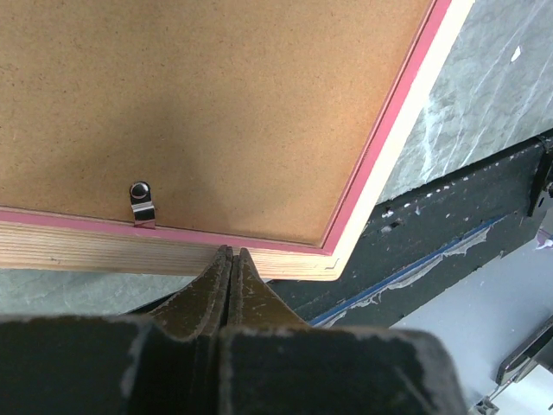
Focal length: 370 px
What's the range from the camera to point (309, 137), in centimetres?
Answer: Close to 16.5 centimetres.
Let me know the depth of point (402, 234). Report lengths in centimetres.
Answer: About 26.6 centimetres.
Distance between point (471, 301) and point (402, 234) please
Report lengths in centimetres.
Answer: approx 19.6 centimetres
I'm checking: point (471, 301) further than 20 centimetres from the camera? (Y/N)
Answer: Y
